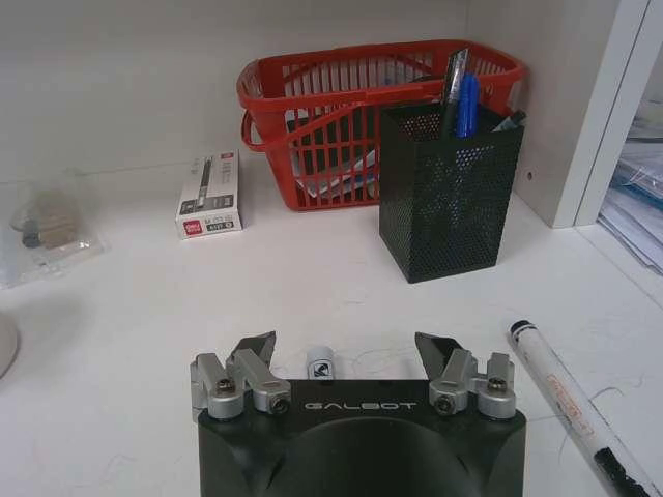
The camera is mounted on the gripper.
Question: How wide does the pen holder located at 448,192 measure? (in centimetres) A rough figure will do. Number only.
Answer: 10

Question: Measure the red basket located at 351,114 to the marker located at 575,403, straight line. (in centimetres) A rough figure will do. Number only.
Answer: 25

